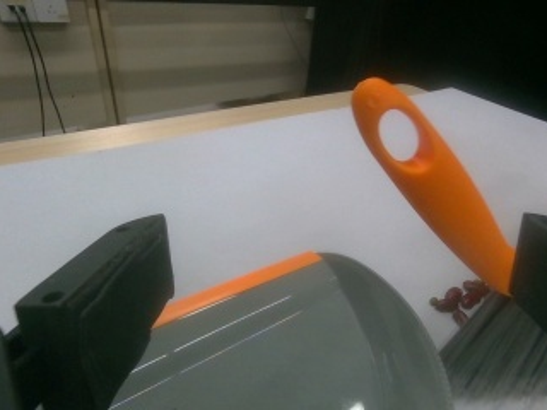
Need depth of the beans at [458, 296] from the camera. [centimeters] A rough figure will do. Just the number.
24
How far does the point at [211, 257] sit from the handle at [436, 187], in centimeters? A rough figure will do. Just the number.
16
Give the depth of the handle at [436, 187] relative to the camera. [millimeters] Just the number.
145
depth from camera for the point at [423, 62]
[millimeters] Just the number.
1243
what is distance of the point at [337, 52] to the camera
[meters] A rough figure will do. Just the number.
1.48
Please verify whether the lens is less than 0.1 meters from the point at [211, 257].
no
